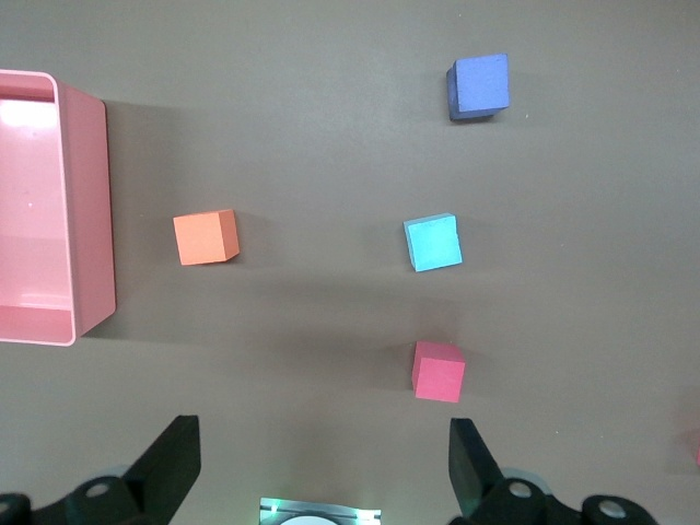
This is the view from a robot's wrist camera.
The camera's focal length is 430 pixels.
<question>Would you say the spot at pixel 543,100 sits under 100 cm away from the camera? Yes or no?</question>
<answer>yes</answer>
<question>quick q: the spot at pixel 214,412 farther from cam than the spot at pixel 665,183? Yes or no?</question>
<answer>yes</answer>
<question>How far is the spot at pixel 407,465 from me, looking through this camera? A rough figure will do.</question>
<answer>66 cm</answer>
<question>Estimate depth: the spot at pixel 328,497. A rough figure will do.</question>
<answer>67 cm</answer>
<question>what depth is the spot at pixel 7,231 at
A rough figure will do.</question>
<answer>60 cm</answer>
